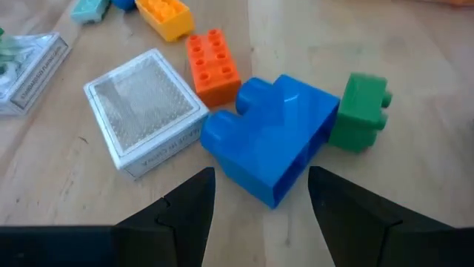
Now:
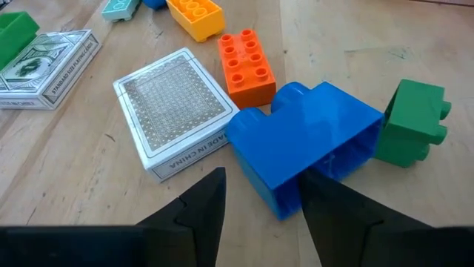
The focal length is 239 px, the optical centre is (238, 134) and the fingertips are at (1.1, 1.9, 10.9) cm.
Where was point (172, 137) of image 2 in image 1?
[143, 136]
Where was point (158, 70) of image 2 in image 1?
[128, 71]
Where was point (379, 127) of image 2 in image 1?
[336, 116]
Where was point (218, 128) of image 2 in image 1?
[186, 125]
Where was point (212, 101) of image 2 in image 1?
[181, 100]
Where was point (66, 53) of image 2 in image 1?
[33, 57]
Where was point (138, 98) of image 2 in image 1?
[108, 100]
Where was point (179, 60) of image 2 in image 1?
[149, 61]
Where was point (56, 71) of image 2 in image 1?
[24, 76]
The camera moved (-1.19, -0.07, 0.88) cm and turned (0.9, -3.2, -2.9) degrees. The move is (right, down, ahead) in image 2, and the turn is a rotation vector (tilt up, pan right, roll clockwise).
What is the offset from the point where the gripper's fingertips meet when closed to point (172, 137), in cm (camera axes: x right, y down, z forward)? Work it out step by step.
Same point in image 1: (143, 136)
Lens distortion: small
Corrected for the turn = (143, 136) rotated by (-0.9, 3.2, 2.9) degrees = (158, 135)
Disparity in x = 158 - 172 = -14 px
Pixels from centre = 158 - 238 = -80 px
Depth = (focal length * move right - pixels from centre * move ahead) / disparity = (239 * (-1.19) - (-80) * 0.88) / (-14) = (-284.41 - (-70.4)) / (-14) = -214.01 / (-14) = 15.3 cm
Right of the camera = (x - centre x) * depth / focal length = (172 - 238) * 15.3 / 239 = -4.2 cm
Down from the camera = (y - centre y) * depth / focal length = (137 - 134) * 15.3 / 239 = 0.2 cm
Offset = (right, down, depth) - fingertips = (-4.2, 0.2, 15.3) - (1.1, 1.9, 10.9) = (-5.3, -1.7, 4.4) cm
Is that point where the fingertips would close? no
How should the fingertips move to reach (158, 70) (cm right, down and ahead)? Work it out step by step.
Same point in image 1: (128, 71)
Lens distortion: small
Corrected for the turn = (128, 71) rotated by (-0.9, 3.2, 2.9) degrees = (147, 71)
Disparity in x = 147 - 158 = -11 px
Pixels from centre = 147 - 238 = -91 px
Depth = (focal length * move right - pixels from centre * move ahead) / disparity = (239 * (-1.19) - (-91) * 0.88) / (-11) = (-284.41 - (-80.08)) / (-11) = -204.33 / (-11) = 18.6 cm
Right of the camera = (x - centre x) * depth / focal length = (158 - 238) * 18.6 / 239 = -6.2 cm
Down from the camera = (y - centre y) * depth / focal length = (70 - 134) * 18.6 / 239 = -5.0 cm
Offset = (right, down, depth) - fingertips = (-6.2, -5.0, 18.6) - (1.1, 1.9, 10.9) = (-7.3, -6.9, 7.7) cm
Is that point where the fingertips would close? no
